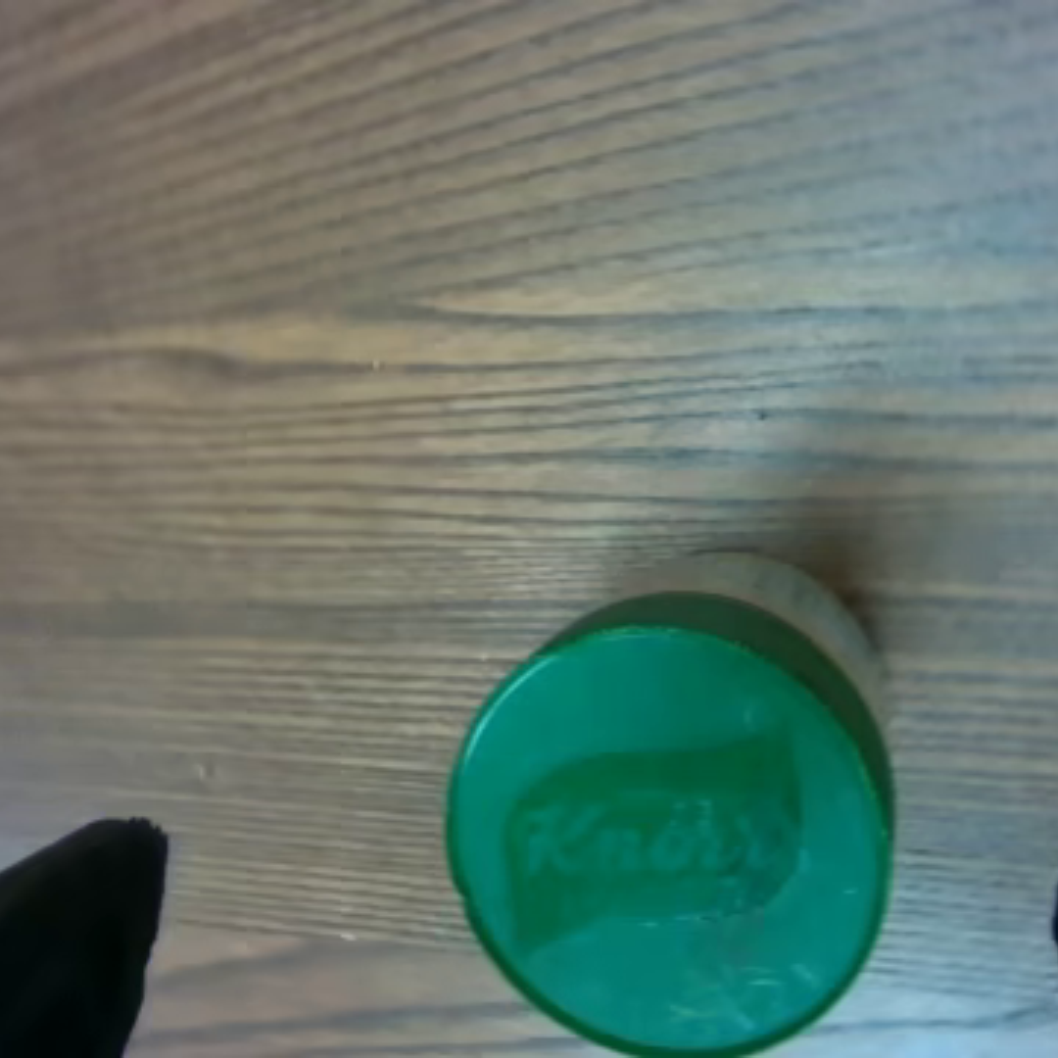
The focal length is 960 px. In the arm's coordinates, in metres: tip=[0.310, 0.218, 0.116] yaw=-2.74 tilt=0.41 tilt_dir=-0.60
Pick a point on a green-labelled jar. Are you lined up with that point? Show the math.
Green-labelled jar: at (671, 774)
Where the gripper would land: (676, 758)
Gap right in the picture ~ -0.001 m
Gap up in the picture ~ -0.002 m
Picture right, in the arm's axes = (cos(yaw), sin(yaw)) = (cos(-2.74), sin(-2.74)) = (-0.920, -0.391)
Picture up, in the arm's axes = (-sin(yaw), cos(yaw)) = (0.391, -0.920)
Move = gap right * picture right + gap up * picture up = -0.001 * (-0.920, -0.391) + (-0.002) * (0.391, -0.920) = (0.000, 0.002) m
New position = tip + move = (0.310, 0.218) + (0.000, 0.002) = (0.310, 0.220) m
Distance to move = sqrt(0.000**2 + 0.002**2) = 0.002 m
Lined up (within 0.02 m)? 0.002 < 0.02, so yes
